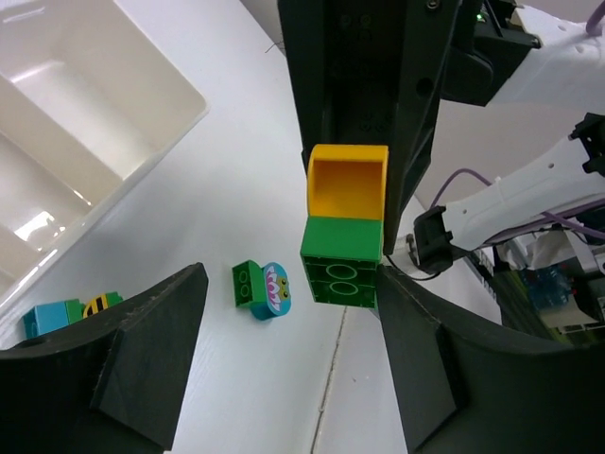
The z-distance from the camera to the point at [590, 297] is 4550mm.
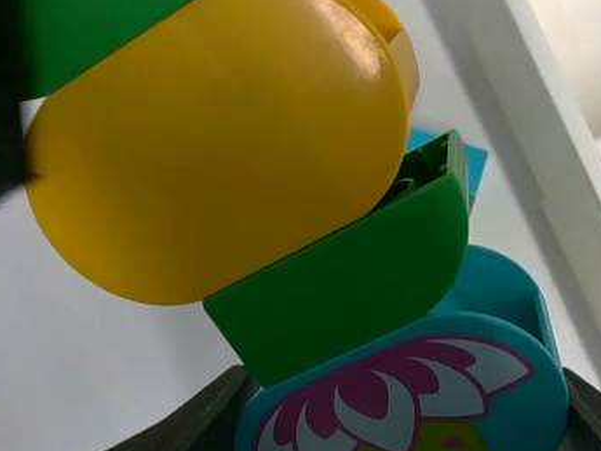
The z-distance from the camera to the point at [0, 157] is 105mm.
